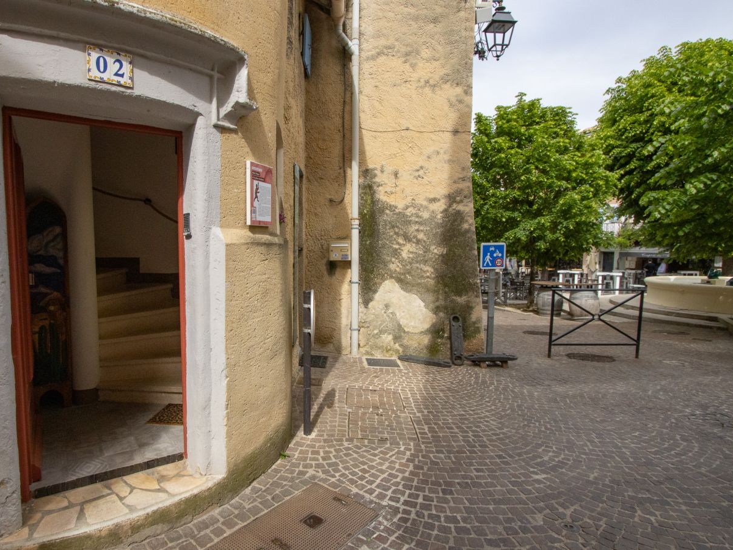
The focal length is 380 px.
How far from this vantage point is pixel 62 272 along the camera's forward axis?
13.0ft

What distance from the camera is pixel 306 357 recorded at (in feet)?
12.3

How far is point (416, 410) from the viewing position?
471 centimetres

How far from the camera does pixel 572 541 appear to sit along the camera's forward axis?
2592mm

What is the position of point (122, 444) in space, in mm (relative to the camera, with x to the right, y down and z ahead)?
(-2122, 1473, 3323)

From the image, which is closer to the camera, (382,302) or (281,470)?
(281,470)

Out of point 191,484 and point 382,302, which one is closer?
point 191,484

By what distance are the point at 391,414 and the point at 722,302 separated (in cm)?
1302

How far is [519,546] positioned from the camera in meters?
2.52

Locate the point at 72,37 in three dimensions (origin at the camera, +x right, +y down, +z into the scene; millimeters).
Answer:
(-1678, -1355, 2179)

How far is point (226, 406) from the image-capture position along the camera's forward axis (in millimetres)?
2829

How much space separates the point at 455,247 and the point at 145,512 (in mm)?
5691

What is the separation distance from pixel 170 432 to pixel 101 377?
141 centimetres

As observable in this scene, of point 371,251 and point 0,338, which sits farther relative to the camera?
point 371,251

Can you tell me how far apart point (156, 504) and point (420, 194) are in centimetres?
576

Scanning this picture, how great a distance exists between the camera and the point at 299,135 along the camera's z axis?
5.92m

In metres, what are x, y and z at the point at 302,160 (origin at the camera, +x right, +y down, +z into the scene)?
(-1.07, -1.91, 6.37)

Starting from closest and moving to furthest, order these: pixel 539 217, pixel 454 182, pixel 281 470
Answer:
pixel 281 470 → pixel 454 182 → pixel 539 217

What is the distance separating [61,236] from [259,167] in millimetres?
2518

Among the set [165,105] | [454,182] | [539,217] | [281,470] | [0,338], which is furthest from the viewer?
[539,217]

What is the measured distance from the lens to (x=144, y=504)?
8.35ft

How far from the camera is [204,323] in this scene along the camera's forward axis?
9.14ft

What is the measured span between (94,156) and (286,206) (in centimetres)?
303
